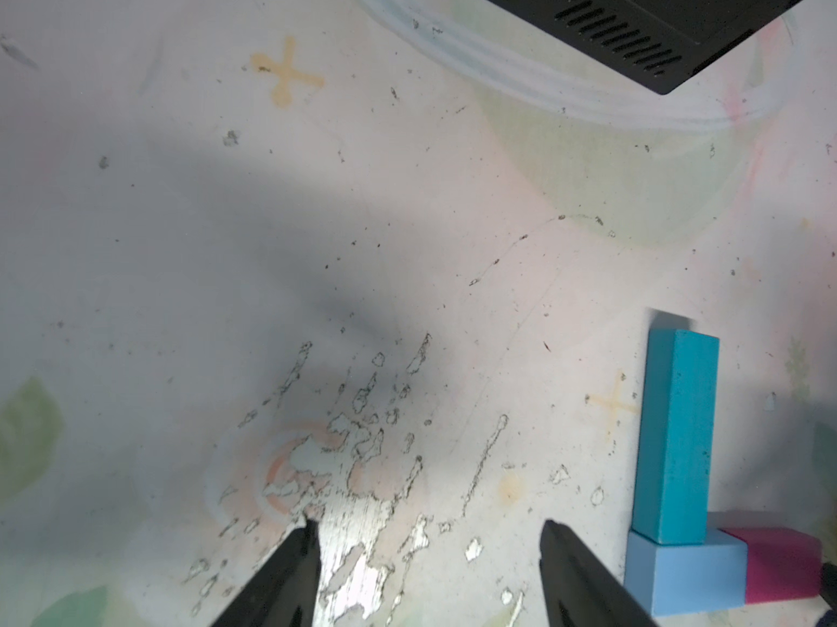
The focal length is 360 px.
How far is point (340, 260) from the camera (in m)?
0.133
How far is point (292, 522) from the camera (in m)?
0.126
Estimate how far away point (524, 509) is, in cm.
15.3
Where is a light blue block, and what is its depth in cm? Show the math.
Location: (674, 463)
Endpoints: (640, 434), (712, 439)
Size in the image = √((712 - 640)² + (439 - 434)²) = 72 px
Actual size ≈ 3.2 cm
Distance = focal length × actual size / size in the image = 360 × 3.2 / 72 = 16.0 cm
